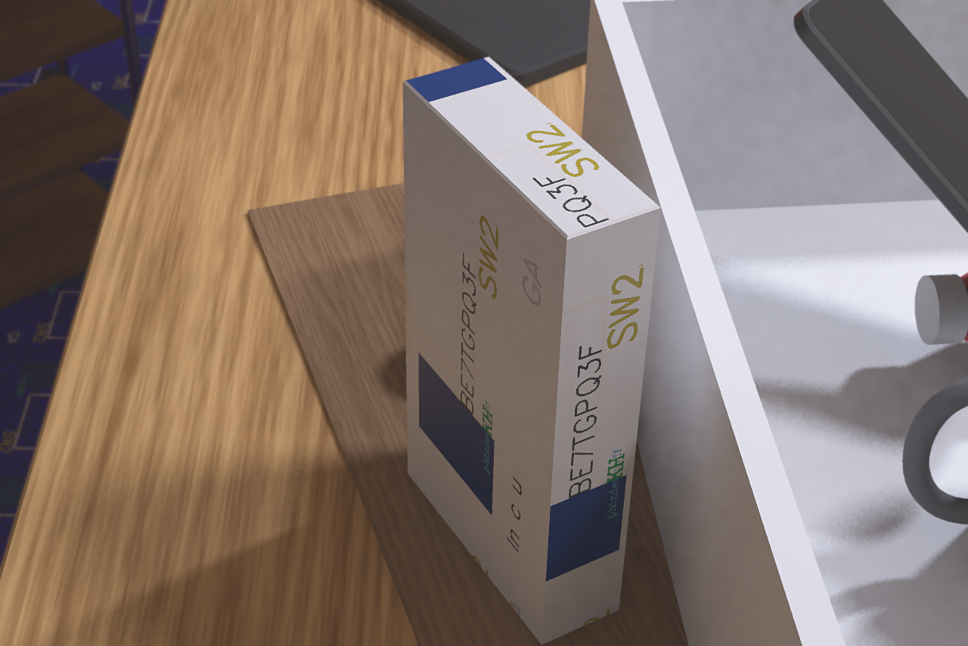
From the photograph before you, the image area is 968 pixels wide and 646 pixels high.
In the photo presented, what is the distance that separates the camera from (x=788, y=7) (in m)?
0.77

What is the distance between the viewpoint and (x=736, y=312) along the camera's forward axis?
2.530 ft

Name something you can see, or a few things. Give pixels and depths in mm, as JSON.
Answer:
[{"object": "box", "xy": [523, 340], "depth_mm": 552}]

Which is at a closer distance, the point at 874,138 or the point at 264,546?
the point at 264,546

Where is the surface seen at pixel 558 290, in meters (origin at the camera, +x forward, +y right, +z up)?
(0.519, 0.023, 0.010)

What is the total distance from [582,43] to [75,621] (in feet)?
1.52

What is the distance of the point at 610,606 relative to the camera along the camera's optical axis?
0.63 m

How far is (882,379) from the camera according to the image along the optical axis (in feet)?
2.42

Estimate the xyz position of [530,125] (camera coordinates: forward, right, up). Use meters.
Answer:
(0.551, 0.015, 0.065)

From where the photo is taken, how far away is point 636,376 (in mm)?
558

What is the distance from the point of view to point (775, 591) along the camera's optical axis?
49.4 centimetres

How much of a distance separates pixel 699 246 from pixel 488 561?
0.14m

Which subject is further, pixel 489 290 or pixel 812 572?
pixel 489 290

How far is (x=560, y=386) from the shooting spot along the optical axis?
54.1 centimetres

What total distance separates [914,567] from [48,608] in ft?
1.08

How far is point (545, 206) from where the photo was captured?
515 millimetres

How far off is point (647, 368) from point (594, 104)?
0.15 metres

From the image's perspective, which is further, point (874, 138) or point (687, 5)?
point (874, 138)
